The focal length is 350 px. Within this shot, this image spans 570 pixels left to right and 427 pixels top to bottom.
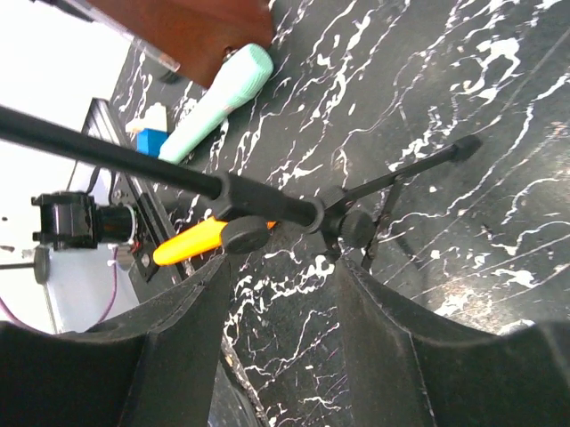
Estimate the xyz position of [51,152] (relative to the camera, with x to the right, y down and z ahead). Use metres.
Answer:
(-0.070, -0.019, 0.104)

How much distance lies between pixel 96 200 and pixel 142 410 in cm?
72.0

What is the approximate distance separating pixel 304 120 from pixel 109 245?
484 millimetres

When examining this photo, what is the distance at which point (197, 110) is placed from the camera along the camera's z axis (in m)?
0.408

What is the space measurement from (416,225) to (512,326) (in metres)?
0.092

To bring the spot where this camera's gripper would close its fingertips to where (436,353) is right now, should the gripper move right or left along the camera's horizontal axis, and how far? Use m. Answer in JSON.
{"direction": "right", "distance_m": 0.024}

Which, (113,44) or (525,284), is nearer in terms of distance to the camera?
(525,284)

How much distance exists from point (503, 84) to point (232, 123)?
0.927 feet

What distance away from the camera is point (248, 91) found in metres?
0.365

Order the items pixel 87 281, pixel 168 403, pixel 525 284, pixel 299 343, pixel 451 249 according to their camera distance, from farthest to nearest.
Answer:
pixel 87 281 > pixel 299 343 > pixel 451 249 > pixel 525 284 > pixel 168 403

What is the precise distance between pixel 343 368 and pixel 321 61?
0.940 ft

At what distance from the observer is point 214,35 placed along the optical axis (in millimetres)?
350

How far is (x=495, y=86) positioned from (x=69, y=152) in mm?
255

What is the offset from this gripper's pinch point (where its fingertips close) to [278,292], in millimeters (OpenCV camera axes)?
(-6, 59, 217)

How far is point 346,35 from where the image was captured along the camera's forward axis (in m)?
0.314

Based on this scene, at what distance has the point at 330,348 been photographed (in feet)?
1.053

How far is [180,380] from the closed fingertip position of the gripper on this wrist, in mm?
75

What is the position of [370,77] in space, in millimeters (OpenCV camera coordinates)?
(73, -120, 298)

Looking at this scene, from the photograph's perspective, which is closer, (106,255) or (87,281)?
(106,255)

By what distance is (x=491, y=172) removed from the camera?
0.775 feet

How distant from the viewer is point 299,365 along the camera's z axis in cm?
34.6

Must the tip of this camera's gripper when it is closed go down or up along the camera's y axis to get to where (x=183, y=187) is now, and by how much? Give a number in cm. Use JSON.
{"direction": "up", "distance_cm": 3.1}

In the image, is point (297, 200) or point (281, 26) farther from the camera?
point (281, 26)

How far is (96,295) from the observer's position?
0.698 meters

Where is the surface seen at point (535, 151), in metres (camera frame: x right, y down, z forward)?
(0.159, -0.042, 0.220)

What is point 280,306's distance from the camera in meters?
0.364

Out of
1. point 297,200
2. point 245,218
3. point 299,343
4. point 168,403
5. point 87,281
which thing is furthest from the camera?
point 87,281
